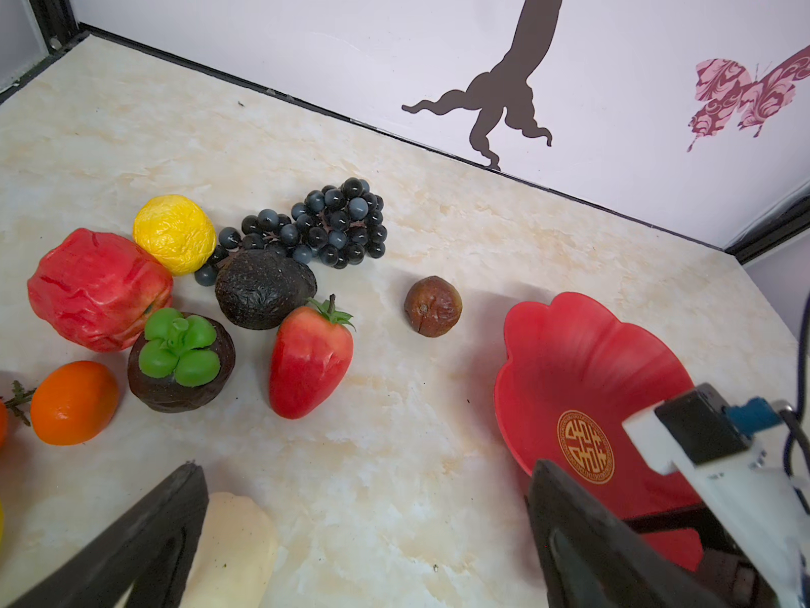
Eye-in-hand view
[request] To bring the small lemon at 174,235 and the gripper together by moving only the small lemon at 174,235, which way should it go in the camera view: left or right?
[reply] right
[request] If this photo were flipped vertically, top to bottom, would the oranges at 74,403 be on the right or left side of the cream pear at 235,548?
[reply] left
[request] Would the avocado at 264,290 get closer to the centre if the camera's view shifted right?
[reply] no
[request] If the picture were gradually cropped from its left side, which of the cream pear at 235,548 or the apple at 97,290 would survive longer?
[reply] the cream pear
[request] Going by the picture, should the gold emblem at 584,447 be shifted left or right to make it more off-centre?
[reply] right
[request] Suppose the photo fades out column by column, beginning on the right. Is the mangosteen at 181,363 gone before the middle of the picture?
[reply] no
